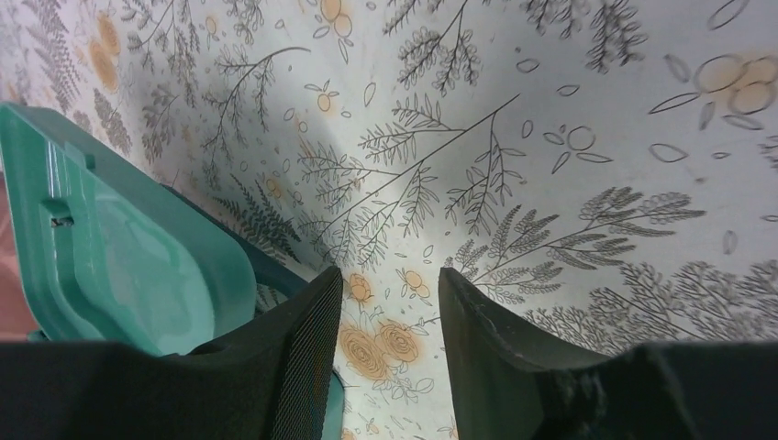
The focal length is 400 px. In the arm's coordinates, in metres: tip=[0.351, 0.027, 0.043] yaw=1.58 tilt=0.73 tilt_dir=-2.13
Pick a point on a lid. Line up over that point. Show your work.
Lid: pixel (136, 272)
Where the gripper would land: (444, 231)
Gap right in the image ≈ -0.149 m
Gap up in the image ≈ -0.042 m
Image right, in the arm's axes = (cos(yaw), sin(yaw)) = (cos(1.58), sin(1.58)) = (-0.009, 1.000)
Image up, in the arm's axes = (-sin(yaw), cos(yaw)) = (-1.000, -0.009)
Move = gap right × image right + gap up × image up = -0.149 × (-0.009, 1.000) + (-0.042) × (-1.000, -0.009) = (0.043, -0.149) m
Goal = tip + move = (0.351, 0.027) + (0.043, -0.149) = (0.394, -0.122) m
Distance to move = √(0.043² + (-0.149)²) = 0.155 m
Lined up before moving (within 0.02 m)? 0.155 ≥ 0.02, so no
